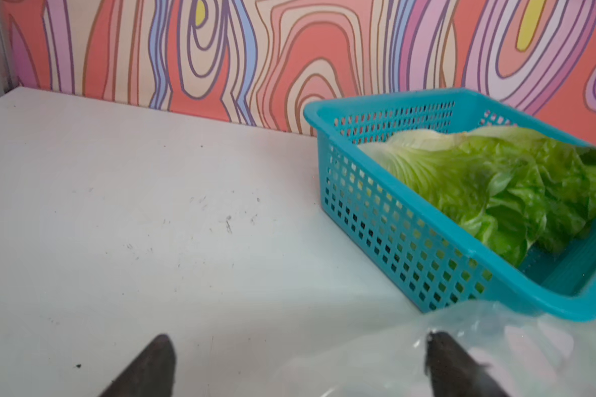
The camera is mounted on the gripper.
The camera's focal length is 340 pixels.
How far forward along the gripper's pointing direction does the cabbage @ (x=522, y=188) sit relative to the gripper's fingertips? ~176 millimetres
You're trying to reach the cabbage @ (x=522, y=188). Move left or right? right
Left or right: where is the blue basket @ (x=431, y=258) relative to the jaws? right
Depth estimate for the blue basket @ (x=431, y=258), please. ~260 millimetres
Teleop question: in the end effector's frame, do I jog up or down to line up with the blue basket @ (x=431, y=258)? down
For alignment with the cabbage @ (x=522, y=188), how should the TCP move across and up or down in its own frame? right 181 millimetres, then down 54 millimetres
